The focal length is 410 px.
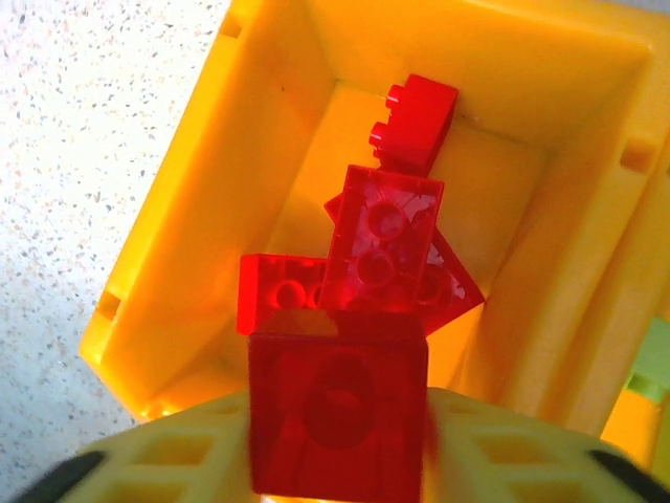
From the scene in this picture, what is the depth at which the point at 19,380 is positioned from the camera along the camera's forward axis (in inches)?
8.43

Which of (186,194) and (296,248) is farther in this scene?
(296,248)

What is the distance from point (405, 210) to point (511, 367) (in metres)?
0.057

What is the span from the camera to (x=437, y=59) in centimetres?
13.5

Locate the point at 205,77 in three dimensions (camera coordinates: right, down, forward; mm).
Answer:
(-38, -52, 119)

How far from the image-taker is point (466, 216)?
0.173 meters

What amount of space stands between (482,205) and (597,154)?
6.6 cm

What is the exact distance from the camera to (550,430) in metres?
0.069

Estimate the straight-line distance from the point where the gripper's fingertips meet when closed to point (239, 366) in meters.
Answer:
0.102

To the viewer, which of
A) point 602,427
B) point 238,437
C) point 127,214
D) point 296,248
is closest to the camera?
point 238,437

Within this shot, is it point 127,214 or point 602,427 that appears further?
point 127,214

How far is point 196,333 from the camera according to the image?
0.160 metres

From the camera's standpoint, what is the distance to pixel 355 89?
0.183 metres

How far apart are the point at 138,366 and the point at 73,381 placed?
0.341 ft

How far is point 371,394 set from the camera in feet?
0.236

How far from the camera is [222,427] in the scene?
0.071 metres

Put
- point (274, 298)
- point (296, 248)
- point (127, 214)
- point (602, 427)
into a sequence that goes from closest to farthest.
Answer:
1. point (602, 427)
2. point (274, 298)
3. point (296, 248)
4. point (127, 214)

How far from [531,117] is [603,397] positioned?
96 millimetres

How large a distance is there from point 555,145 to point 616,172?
0.065 meters

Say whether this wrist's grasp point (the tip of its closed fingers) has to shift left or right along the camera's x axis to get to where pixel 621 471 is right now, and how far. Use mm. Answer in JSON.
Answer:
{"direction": "right", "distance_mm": 39}

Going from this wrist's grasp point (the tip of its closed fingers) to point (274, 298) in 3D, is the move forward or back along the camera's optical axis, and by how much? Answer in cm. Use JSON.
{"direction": "forward", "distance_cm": 5.6}

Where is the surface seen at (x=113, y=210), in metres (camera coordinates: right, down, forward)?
(-0.116, -0.024, 0.212)

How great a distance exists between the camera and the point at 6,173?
0.746 ft

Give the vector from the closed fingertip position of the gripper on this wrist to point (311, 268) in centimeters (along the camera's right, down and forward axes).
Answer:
(-1.0, -3.0, 5.3)

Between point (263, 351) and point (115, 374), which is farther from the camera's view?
point (115, 374)

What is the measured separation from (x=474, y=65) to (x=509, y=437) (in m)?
0.110

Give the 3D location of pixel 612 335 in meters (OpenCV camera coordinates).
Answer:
(0.063, 0.018, 0.092)
